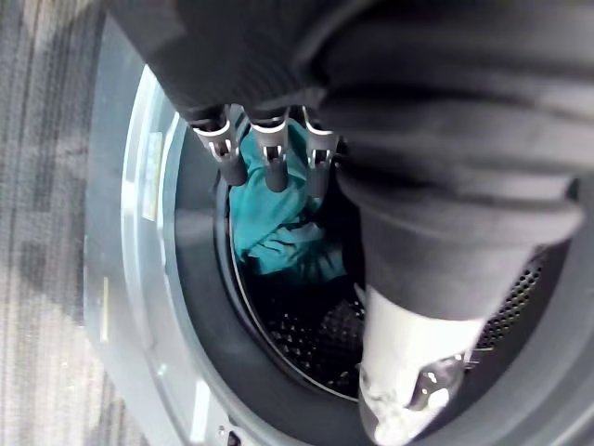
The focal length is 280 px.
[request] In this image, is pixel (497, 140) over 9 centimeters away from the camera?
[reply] no
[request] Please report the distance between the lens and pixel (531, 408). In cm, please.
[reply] 11.4 centimeters
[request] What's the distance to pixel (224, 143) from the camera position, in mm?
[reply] 138 millimeters
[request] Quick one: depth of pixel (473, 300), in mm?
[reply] 63 millimeters
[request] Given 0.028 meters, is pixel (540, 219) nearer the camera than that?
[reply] no
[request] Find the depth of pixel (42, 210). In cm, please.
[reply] 44.3 centimeters
